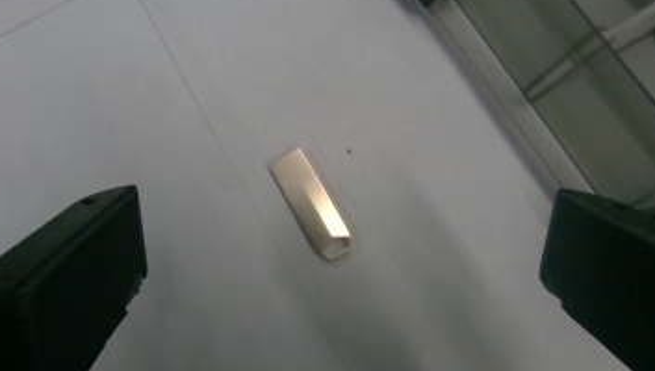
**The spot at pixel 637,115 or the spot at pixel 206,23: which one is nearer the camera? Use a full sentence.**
In the depth comparison of the spot at pixel 637,115 and the spot at pixel 206,23, the closer one is the spot at pixel 637,115.

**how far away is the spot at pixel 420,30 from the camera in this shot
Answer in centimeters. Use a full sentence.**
In this image, the depth of the spot at pixel 420,30 is roughly 14.8cm.

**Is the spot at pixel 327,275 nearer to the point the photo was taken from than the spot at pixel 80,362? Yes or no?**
No

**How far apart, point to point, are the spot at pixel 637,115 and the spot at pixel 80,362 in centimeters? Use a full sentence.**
The spot at pixel 80,362 lies at a distance from the spot at pixel 637,115 of about 13.1cm.

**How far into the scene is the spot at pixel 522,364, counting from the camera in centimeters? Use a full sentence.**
The spot at pixel 522,364 appears at a camera distance of 12.8cm.

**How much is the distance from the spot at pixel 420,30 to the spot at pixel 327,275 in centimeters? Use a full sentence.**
The direct distance between the spot at pixel 420,30 and the spot at pixel 327,275 works out to 9.3cm.

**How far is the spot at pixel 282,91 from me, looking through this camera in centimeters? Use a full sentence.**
The distance between the lens and the spot at pixel 282,91 is 14.4cm.

